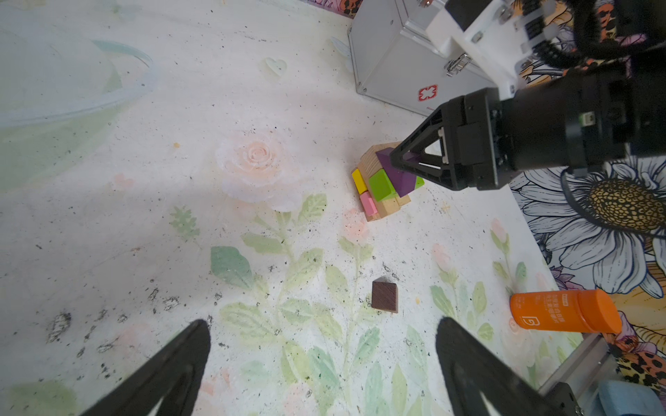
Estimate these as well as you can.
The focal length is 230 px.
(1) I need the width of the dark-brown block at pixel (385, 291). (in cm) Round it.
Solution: 3 cm
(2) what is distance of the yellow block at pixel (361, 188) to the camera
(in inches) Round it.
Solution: 12 in
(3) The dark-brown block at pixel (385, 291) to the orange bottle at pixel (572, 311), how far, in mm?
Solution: 275 mm
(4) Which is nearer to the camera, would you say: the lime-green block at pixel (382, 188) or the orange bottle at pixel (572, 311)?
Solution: the lime-green block
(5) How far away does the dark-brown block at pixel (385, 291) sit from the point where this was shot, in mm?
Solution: 288 mm
